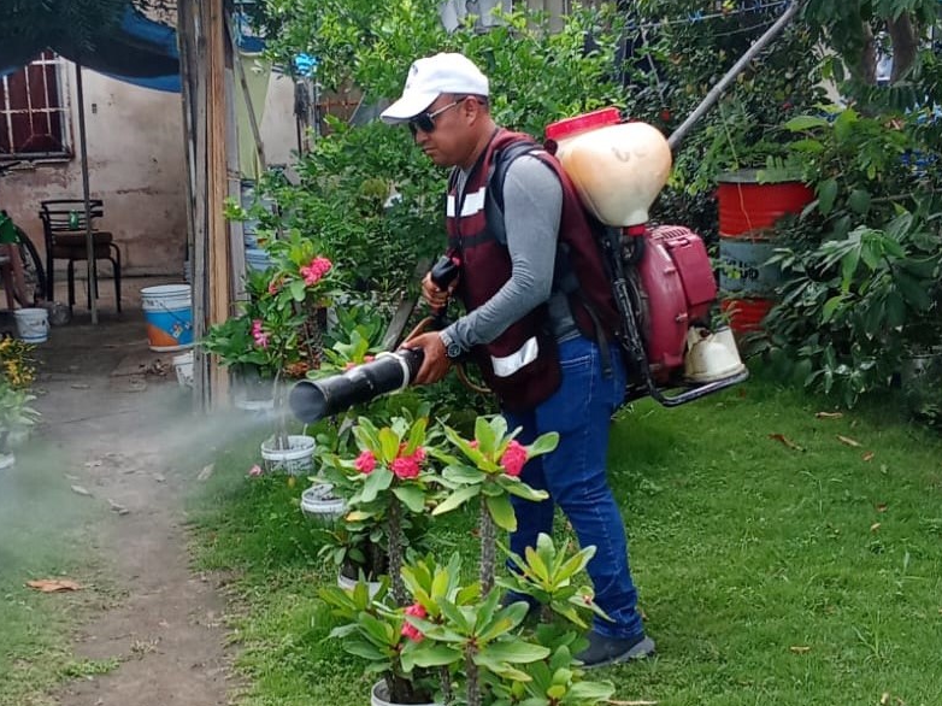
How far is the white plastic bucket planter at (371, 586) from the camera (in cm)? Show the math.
Edge pixels: (337, 581), (382, 587)
Real span ≈ 14.8 cm
Span in the image = √((382 - 337)² + (587 - 581)²) = 45 px
Focal length ≈ 1140 px
Distance from the camera = focal length · real span / span in the image = 1140 · 14.8 / 45 = 374.9 cm
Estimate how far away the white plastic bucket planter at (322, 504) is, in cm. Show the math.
Edge pixels: (299, 501), (345, 501)
Real span ≈ 18.6 cm
Span in the image = 345 - 299 = 46 px
Distance from the camera = focal length · real span / span in the image = 1140 · 18.6 / 46 = 461.0 cm
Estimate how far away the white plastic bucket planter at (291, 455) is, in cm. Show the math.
Edge pixels: (260, 452), (315, 452)
Real span ≈ 26.0 cm
Span in the image = 315 - 260 = 55 px
Distance from the camera = focal length · real span / span in the image = 1140 · 26.0 / 55 = 538.9 cm
